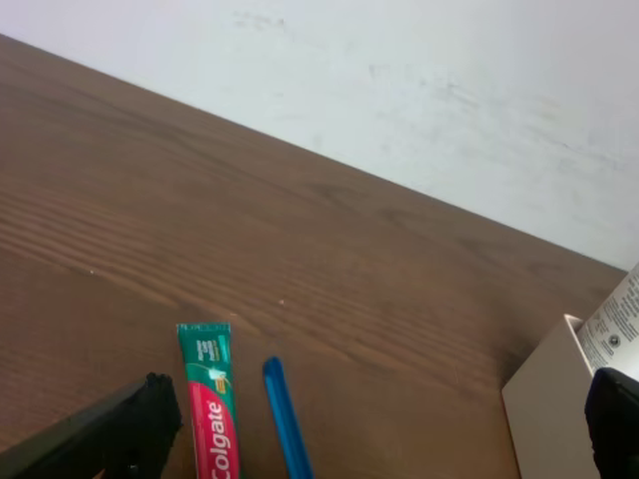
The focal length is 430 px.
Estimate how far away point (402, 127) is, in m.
0.587
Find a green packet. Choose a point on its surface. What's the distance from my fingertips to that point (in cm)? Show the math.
Where the fingertips would meet: at (368, 393), depth ≈ 9.5 cm
Green packet: at (204, 338), depth ≈ 28.3 cm
Forward = object depth - fingertip depth = 28.3 - 9.5 = 18.8 cm
Right of the fingertips ≈ -11.0 cm
Down from the fingertips ≈ 3.0 cm
Distance = √(forward² + right² + down²) = √(18.8² + (-11.0)² + 3.0²) = 22.0 cm
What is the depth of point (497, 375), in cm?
37.6
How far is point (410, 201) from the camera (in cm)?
59.7
